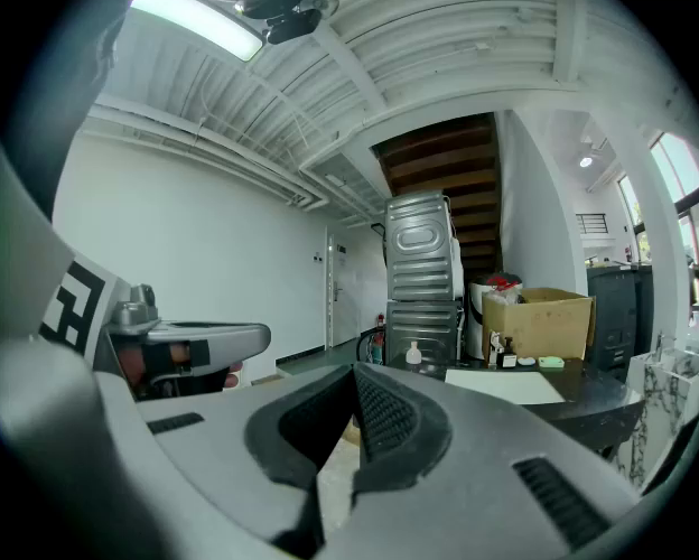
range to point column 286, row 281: 2.18 m
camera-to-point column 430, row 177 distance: 1.66 m
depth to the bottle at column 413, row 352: 0.78 m
